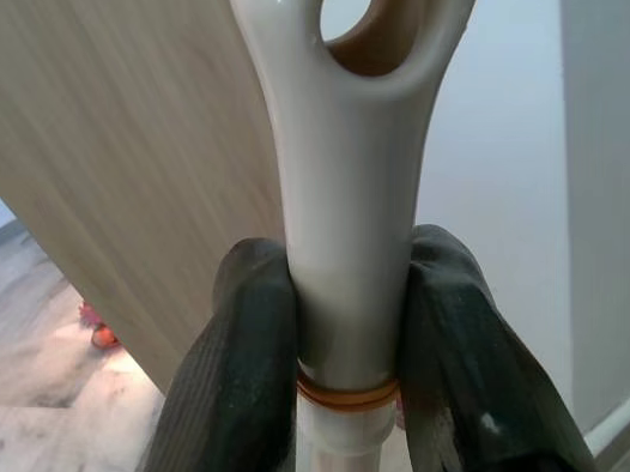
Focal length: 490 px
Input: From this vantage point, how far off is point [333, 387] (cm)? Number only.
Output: 9.0
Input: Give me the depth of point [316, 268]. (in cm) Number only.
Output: 7.7
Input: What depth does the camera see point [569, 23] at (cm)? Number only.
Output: 37.5
